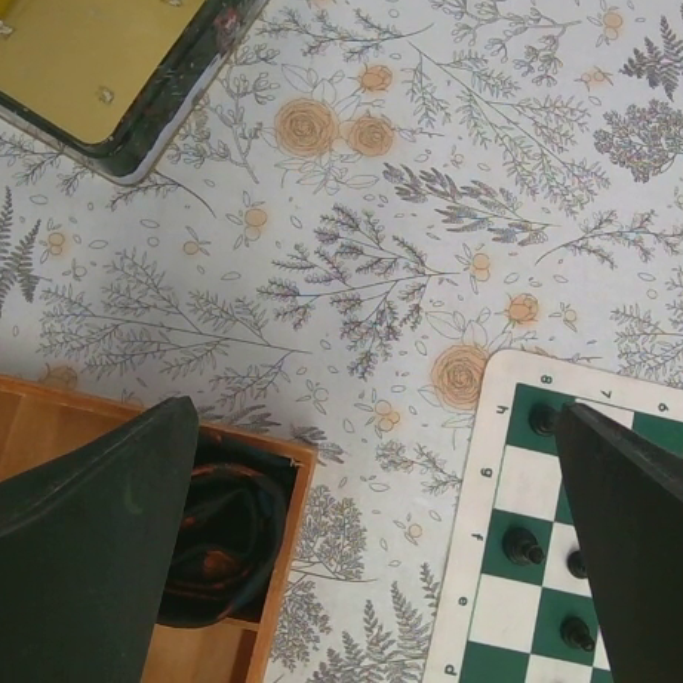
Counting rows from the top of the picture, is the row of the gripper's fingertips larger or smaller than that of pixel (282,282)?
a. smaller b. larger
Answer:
b. larger
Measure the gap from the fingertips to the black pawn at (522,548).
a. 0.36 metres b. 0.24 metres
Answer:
b. 0.24 metres
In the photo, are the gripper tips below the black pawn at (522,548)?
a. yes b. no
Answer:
b. no
